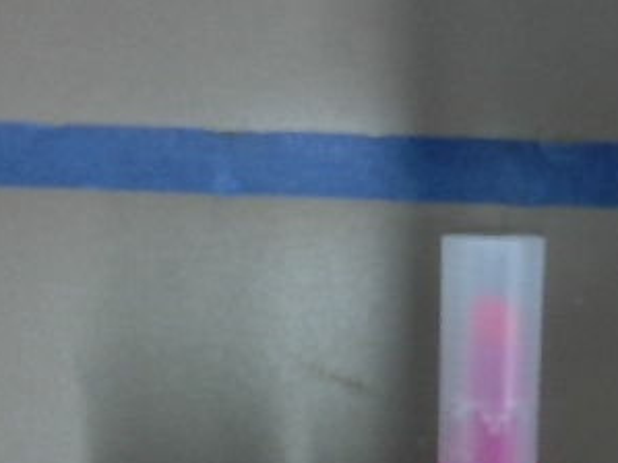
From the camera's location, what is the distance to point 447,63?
0.149 metres

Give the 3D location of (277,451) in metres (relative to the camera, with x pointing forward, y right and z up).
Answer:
(0.155, -0.005, -0.036)

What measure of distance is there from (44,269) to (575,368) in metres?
0.086

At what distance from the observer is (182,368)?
156 mm

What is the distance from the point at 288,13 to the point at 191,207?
0.033 m

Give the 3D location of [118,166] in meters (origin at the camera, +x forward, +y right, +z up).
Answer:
(0.156, -0.029, 0.010)

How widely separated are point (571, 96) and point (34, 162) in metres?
0.084

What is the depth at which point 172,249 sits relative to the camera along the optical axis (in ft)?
0.510

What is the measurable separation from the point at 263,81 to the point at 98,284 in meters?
0.041

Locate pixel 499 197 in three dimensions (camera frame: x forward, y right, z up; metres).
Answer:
(0.148, 0.030, 0.005)

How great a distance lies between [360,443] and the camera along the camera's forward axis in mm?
153

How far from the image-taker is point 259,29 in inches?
5.99

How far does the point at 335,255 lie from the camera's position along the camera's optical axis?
0.152m

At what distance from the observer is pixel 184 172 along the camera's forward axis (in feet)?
0.506

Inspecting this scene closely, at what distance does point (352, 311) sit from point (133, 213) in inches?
1.48

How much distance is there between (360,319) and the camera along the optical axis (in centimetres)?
15.2

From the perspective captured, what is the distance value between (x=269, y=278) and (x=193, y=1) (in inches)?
1.71

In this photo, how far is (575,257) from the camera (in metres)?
0.147
